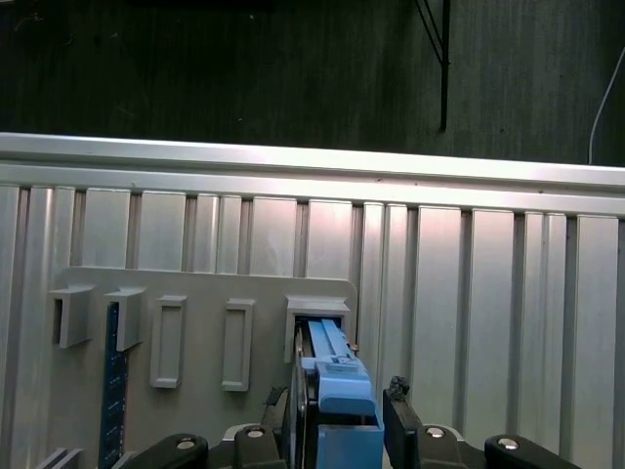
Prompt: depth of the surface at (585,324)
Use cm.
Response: 28 cm.

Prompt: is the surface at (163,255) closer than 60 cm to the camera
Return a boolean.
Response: True

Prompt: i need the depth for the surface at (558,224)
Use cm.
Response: 28 cm.

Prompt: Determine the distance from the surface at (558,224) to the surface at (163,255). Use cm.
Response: 29 cm.

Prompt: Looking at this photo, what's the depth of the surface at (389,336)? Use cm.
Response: 28 cm.

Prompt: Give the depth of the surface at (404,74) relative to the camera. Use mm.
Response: 1101 mm.

